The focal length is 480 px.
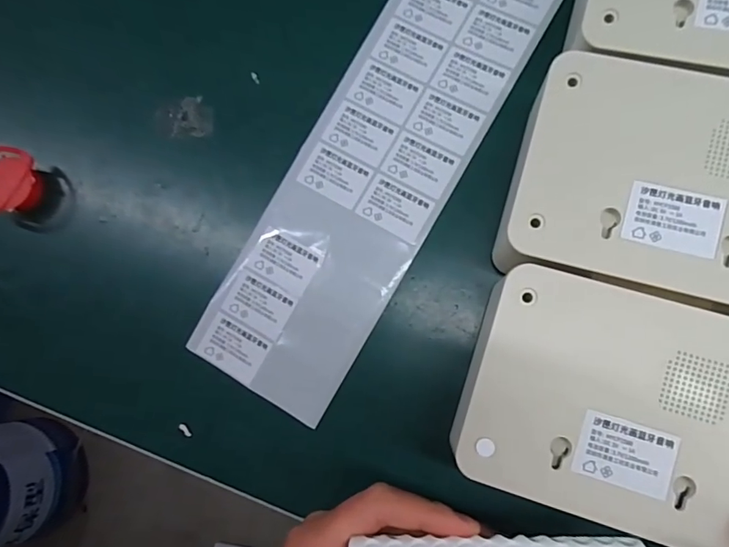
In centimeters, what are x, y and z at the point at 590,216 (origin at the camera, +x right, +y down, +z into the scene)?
(10.6, -2.6, 22.3)

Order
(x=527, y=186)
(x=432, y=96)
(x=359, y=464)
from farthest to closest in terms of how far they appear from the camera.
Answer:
(x=432, y=96) → (x=359, y=464) → (x=527, y=186)

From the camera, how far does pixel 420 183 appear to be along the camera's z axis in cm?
29.2

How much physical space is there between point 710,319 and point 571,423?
7.6 centimetres

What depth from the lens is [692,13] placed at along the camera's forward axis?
23.1 cm

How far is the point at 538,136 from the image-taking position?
0.233 meters

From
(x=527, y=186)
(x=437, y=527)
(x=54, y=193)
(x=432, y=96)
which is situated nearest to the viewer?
(x=437, y=527)

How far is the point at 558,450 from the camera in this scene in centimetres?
20.9

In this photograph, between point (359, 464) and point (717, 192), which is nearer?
point (717, 192)

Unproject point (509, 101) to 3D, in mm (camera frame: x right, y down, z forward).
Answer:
(87, -102, 292)

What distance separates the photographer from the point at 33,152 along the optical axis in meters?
0.334

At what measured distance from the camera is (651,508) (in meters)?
0.198

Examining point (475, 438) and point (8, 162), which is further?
point (8, 162)

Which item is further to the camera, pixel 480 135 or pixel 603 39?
pixel 480 135

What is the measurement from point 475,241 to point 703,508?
16.9 cm

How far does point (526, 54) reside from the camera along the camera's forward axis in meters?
0.294

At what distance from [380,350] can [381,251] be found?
5.9cm

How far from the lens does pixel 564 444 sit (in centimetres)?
20.9

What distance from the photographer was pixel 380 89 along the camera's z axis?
1.003ft

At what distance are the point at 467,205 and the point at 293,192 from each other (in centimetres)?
10.6

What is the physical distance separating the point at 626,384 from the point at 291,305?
0.603 ft

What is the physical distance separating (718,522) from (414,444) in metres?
0.146

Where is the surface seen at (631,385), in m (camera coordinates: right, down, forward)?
(0.120, 0.051, 0.208)
